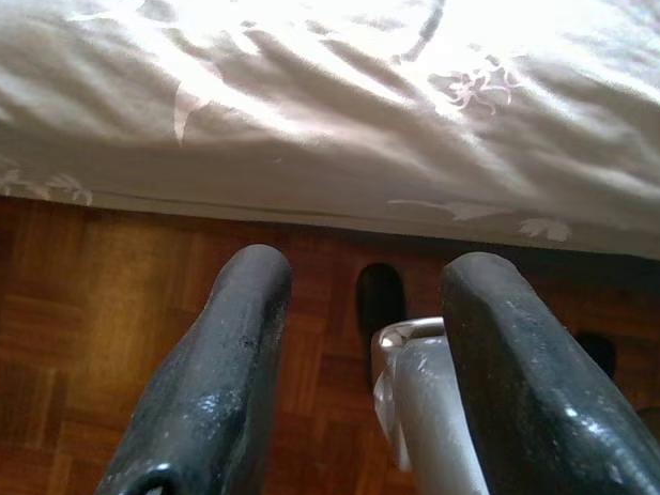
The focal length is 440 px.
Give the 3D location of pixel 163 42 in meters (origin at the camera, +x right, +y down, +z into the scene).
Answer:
(-0.097, -0.119, 0.250)

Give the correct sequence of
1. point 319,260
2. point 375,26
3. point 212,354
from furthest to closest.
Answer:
point 319,260
point 375,26
point 212,354

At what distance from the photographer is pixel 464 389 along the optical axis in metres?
0.09

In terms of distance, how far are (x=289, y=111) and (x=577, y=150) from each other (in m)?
0.17

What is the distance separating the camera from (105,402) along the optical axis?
2.279 feet

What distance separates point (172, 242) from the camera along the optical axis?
0.69 metres

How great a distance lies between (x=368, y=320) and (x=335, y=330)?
0.06 meters

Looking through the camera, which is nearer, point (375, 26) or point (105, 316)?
point (375, 26)

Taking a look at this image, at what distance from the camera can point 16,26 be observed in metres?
0.25

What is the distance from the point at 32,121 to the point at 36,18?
6.0 centimetres

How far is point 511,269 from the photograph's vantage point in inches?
3.42

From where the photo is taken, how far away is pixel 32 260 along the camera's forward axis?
706mm

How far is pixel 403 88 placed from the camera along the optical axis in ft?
0.80

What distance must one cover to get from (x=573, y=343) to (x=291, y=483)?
2.374 ft

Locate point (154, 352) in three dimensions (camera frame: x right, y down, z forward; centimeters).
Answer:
(-28.0, 16.8, 69.0)

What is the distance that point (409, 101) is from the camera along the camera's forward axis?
0.24 meters

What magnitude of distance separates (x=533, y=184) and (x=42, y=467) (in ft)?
2.75

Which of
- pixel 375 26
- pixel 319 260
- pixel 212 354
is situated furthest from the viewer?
pixel 319 260

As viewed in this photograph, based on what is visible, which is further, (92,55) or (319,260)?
(319,260)

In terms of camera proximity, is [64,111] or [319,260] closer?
[64,111]

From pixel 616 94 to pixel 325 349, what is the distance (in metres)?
0.54

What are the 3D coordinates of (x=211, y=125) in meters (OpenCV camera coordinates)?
(-0.071, -0.073, 0.260)

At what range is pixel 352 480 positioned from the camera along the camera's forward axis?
67.9cm
